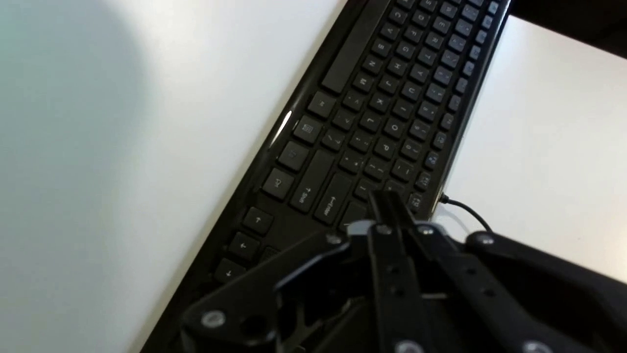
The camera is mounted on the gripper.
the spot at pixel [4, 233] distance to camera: 9 in.
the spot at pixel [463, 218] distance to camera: 12 in.
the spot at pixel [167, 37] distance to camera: 11 in.
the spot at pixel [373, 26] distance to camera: 12 in.
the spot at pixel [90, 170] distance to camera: 9 in.
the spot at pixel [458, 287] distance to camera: 4 in.
